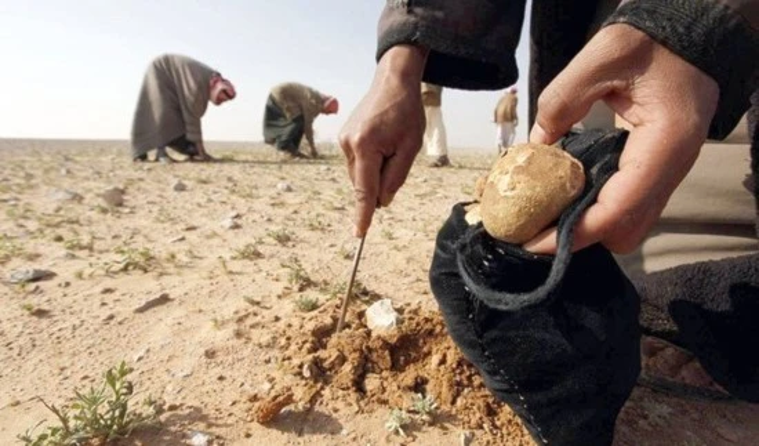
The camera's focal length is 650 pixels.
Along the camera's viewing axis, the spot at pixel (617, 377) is 116.9 centimeters out.
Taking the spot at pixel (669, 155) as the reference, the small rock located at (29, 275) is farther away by 101.0 centimeters.
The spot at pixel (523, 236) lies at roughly 103.5 centimeters from the camera.
